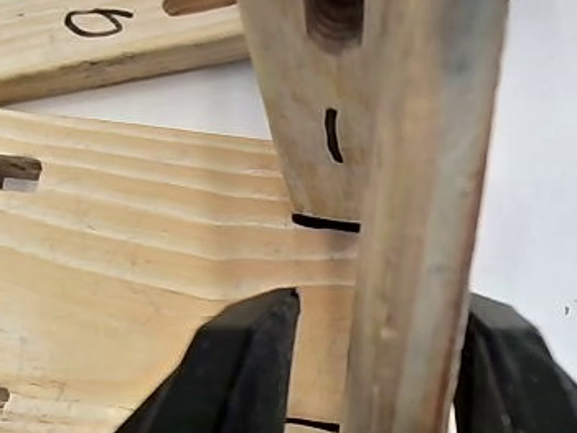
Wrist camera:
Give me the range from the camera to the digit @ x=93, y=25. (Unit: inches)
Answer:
Approximately 7.8 inches.
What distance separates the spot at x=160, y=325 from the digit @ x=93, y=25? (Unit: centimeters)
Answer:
Around 11.4 centimeters.
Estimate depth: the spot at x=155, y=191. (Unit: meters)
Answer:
The spot at x=155, y=191 sits about 0.166 meters away.
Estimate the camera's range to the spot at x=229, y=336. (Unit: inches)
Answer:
The camera is 2.8 inches from the spot at x=229, y=336.
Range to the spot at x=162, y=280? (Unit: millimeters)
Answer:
160 millimeters from the camera.
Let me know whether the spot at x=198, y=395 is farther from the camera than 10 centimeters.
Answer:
No
